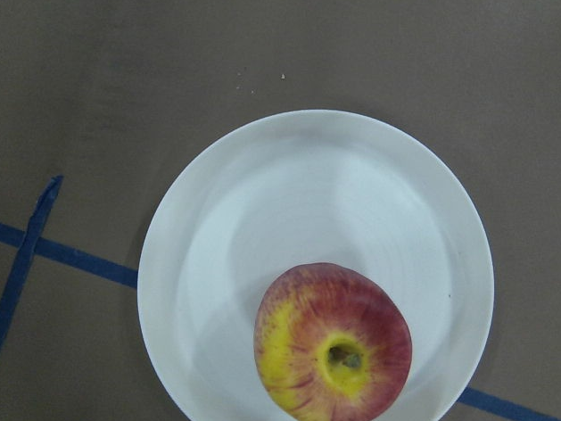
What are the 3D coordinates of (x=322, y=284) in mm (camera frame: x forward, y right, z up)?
(202, 20, -36)

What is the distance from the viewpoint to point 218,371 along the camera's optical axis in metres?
0.22

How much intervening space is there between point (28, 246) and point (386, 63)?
224mm

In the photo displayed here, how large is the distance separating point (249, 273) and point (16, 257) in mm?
129

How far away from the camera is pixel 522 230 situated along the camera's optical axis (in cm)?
23.4

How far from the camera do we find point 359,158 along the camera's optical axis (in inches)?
8.85

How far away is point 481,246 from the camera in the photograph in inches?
8.74

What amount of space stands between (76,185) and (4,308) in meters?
0.08

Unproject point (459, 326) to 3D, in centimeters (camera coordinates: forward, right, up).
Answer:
(22.3, 9.6, -6.3)

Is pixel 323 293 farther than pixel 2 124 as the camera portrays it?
No

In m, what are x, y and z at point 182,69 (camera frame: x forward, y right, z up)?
(0.232, -0.055, 0.079)

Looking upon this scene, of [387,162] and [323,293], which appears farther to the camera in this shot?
[387,162]

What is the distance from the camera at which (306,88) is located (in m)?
0.23

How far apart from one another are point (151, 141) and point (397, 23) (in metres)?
0.15

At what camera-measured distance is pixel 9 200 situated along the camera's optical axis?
0.752 feet

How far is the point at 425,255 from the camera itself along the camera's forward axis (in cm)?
22.6

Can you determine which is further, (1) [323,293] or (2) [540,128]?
(2) [540,128]

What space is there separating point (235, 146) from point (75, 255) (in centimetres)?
10.8

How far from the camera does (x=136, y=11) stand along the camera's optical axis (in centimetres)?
23.2

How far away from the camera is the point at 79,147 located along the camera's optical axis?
23.1cm

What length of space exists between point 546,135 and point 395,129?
92 millimetres
